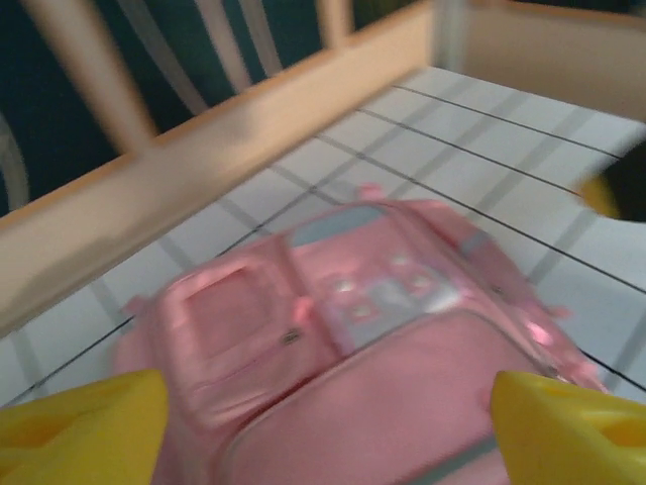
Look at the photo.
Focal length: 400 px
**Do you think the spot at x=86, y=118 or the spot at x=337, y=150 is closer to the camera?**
The spot at x=86, y=118

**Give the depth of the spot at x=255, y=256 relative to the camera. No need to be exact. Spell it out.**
Four hundred nine millimetres

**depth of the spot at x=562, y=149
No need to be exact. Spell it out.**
Five hundred fifty-two millimetres

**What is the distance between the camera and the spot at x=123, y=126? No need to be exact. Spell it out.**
Four hundred eighty-five millimetres

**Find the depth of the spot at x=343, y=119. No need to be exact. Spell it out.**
Six hundred ninety millimetres

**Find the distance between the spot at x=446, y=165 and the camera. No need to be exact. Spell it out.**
Five hundred sixty-seven millimetres

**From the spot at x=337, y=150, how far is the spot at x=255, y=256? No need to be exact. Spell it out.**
Two hundred ninety millimetres

